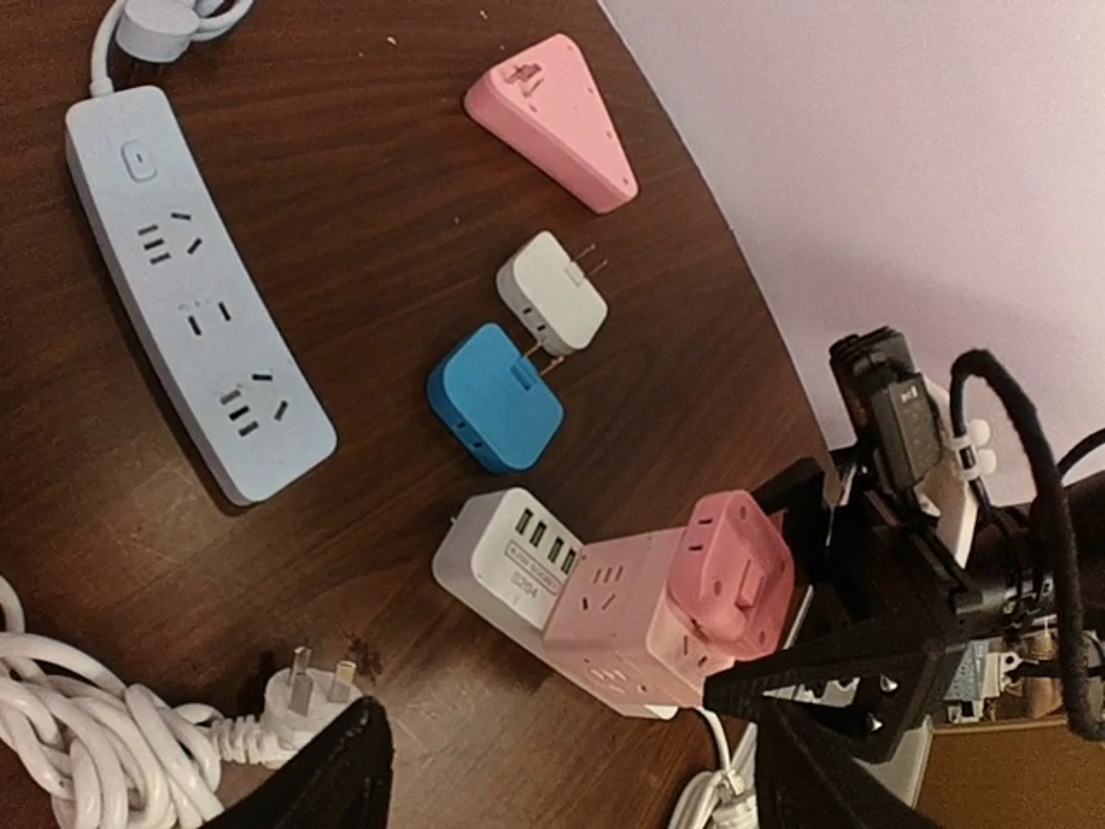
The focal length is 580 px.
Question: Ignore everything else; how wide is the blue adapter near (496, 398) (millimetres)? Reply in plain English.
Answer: The blue adapter near (496, 398) measures 66 mm across.

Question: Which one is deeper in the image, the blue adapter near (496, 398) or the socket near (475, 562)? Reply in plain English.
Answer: Of the two, the socket near (475, 562) and the blue adapter near (496, 398), the farther is the blue adapter.

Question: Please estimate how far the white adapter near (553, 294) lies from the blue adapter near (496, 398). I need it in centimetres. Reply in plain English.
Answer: Between the white adapter near (553, 294) and the blue adapter near (496, 398), the distance is 8.0 cm.

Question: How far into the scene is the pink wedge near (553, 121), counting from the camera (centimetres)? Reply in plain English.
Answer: The pink wedge near (553, 121) is at a depth of 33.9 cm.

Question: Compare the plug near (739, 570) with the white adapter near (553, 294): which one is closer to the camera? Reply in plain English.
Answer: Of the plug near (739, 570) and the white adapter near (553, 294), the shallower in depth is the plug.

